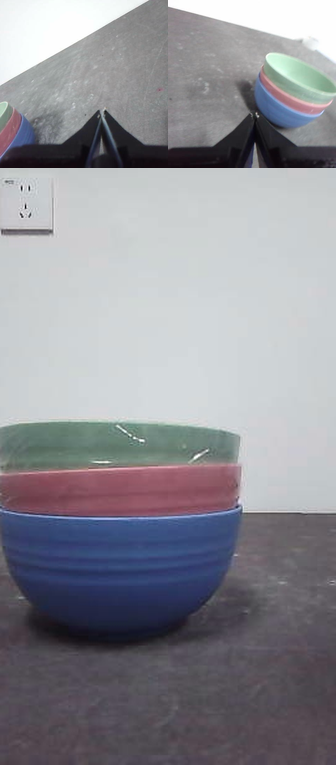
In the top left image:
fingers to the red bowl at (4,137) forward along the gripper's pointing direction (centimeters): 9.3
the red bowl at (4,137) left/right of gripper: left
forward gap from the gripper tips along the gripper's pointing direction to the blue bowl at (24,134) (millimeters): 120
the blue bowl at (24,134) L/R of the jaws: left
